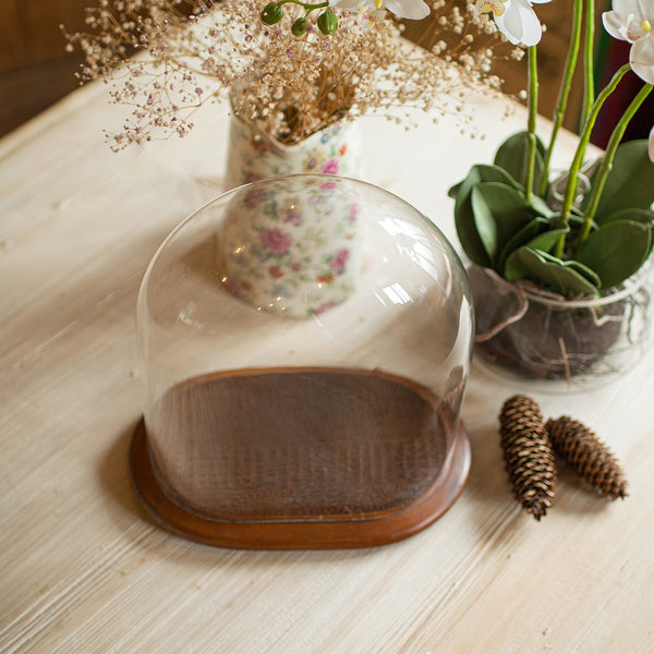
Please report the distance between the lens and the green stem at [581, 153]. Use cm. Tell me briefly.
Roughly 93.3 cm from the viewpoint.
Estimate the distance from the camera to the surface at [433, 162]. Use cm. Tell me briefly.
125.3 cm.
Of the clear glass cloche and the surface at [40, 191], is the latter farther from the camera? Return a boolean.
True
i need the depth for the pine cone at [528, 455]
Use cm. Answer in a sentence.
The camera is 97.4 cm from the pine cone at [528, 455].
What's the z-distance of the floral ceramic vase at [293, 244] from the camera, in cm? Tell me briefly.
About 96.7 cm from the camera.
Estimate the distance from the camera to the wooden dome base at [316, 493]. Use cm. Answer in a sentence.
Its depth is about 94.1 cm.
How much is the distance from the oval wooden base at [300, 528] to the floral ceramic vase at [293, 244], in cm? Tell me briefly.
Estimated: 22.4 cm.
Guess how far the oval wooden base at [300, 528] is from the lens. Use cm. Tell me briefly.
Estimated at 93.7 cm.
